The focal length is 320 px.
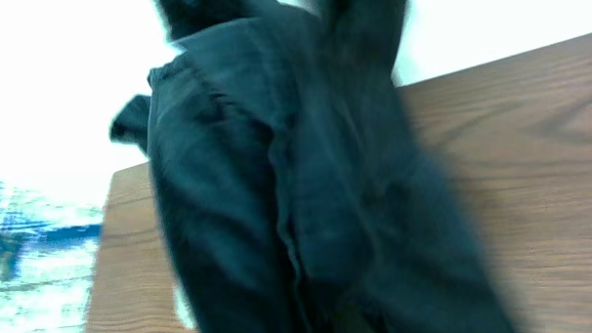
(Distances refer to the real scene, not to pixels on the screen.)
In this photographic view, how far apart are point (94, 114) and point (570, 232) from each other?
0.59m

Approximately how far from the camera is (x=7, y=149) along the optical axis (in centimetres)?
49.4

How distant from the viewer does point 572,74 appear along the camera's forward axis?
0.34m

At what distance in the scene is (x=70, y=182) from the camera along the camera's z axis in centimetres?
57.2

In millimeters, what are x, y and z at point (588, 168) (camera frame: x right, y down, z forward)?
(290, 2, 310)

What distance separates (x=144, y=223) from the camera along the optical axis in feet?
1.84

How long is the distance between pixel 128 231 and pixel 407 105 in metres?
0.52

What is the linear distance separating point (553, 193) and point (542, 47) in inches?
6.92

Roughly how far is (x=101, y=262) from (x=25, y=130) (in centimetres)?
25.6

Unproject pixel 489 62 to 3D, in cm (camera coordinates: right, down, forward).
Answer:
(23.9, -12.7, 38.5)

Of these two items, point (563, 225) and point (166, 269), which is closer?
point (563, 225)

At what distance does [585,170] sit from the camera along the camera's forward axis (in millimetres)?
311

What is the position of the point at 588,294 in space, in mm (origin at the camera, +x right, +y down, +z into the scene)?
(262, 115, 281)

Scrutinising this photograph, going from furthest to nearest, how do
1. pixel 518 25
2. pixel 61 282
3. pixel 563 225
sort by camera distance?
pixel 61 282, pixel 518 25, pixel 563 225

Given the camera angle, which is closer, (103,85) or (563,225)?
(563,225)

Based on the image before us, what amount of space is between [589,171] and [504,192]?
0.250 ft

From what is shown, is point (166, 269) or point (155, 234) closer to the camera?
point (166, 269)

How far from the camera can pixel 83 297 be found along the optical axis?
21.88 inches

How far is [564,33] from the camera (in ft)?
1.14

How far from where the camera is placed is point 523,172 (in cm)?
33.3

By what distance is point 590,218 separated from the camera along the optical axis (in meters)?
0.30

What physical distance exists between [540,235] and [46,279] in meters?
0.69

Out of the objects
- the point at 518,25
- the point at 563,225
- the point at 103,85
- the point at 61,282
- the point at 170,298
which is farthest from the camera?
the point at 61,282
